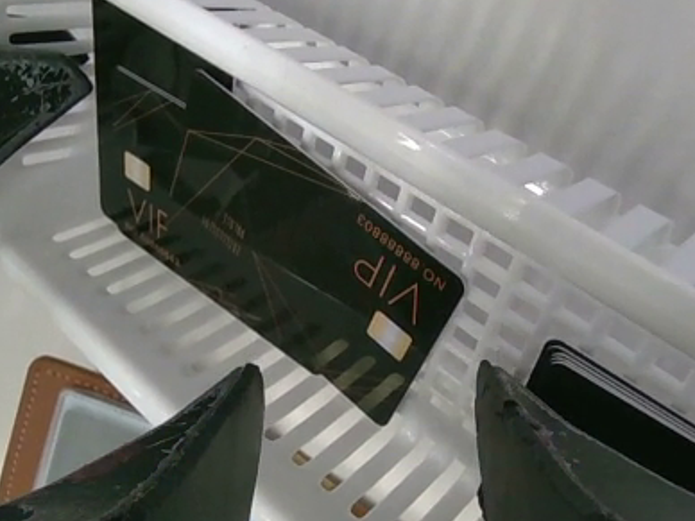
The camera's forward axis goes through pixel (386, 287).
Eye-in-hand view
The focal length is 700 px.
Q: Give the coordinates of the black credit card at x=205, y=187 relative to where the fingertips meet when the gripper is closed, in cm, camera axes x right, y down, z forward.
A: (-4.5, -4.7, 3.7)
